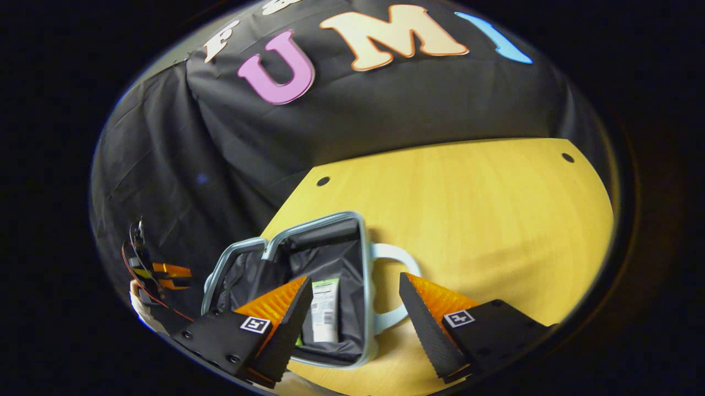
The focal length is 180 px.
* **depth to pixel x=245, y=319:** 6.2 cm
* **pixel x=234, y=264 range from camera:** 40.1 cm
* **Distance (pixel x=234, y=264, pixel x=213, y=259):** 34.1 cm
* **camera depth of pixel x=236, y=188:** 75.9 cm
